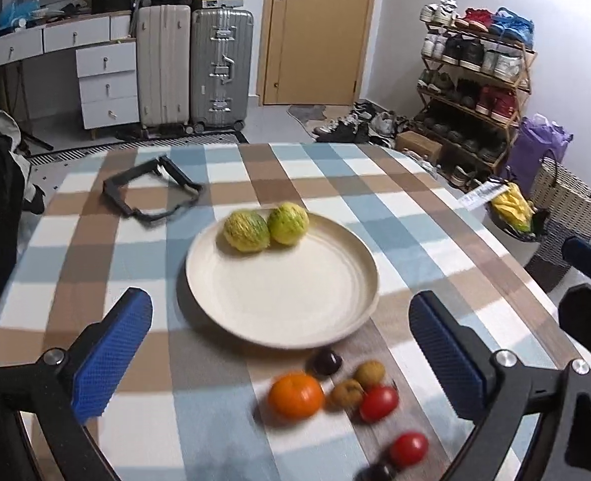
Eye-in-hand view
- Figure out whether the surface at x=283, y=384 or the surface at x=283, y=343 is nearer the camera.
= surface at x=283, y=384
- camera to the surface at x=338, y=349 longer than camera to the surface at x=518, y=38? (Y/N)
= N
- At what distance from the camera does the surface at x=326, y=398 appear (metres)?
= 0.232
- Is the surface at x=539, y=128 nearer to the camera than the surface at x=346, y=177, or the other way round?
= surface at x=346, y=177
